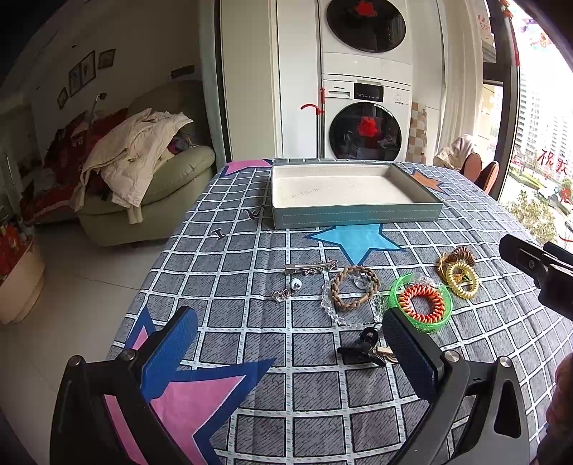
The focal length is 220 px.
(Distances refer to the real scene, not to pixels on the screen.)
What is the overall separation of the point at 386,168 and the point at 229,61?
0.988m

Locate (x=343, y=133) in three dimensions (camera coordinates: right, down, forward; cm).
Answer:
(34.8, -71.1, 125.6)

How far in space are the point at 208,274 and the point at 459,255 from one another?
32.4 centimetres

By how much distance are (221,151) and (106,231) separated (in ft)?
2.780

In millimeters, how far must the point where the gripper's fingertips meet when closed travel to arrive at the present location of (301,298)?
97

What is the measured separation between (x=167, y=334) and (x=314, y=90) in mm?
1470

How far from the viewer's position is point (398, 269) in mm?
247

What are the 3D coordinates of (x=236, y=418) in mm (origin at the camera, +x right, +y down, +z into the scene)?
(-40, 133, 127)

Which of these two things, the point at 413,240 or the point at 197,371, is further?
the point at 413,240

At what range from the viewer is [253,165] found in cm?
57.3

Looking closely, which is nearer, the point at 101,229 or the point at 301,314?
the point at 301,314

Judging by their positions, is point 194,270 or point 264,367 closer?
point 264,367

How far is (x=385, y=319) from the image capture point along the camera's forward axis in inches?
3.94

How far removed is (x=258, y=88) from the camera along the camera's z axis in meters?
0.910

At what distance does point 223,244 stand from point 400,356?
0.890ft

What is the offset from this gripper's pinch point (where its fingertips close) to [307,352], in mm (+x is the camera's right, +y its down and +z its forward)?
(16, 58, 43)

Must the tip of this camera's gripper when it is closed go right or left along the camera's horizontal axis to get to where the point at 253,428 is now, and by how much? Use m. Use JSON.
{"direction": "left", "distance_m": 0.026}

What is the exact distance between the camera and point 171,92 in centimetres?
116.8

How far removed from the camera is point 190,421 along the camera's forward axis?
121 millimetres

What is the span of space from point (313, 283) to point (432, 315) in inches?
5.29

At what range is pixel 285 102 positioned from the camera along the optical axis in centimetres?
120.1

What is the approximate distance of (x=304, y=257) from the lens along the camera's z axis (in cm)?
27.3

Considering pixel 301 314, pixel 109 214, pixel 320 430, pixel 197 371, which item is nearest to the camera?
pixel 320 430

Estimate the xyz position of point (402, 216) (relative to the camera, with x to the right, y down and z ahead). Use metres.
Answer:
(0.182, -0.045, 0.320)

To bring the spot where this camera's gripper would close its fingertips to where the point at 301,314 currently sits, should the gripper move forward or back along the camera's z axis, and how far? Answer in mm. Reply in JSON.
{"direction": "forward", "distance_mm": 75}

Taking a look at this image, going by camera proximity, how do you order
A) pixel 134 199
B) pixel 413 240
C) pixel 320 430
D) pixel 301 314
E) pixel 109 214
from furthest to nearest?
pixel 109 214
pixel 134 199
pixel 413 240
pixel 301 314
pixel 320 430

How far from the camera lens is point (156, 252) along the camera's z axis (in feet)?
3.773
